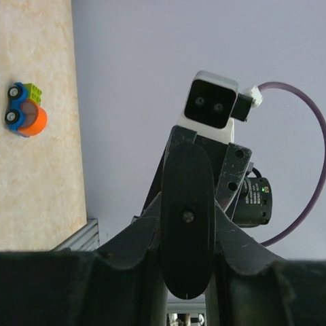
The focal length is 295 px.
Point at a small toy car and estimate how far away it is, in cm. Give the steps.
Position in the image: (24, 112)
Edges: (24, 136), (30, 83)
Apparent span = √((30 − 24)² + (136 − 83)²) = 53 px
Actual span ≈ 10.2 cm
Distance from the camera = focal length × actual span ÷ apparent span = 295 × 10.2 ÷ 53 = 56.8 cm
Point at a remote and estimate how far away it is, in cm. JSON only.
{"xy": [186, 217], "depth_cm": 8.7}
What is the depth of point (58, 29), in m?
0.74
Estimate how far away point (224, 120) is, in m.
0.27
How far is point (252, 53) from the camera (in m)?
0.88
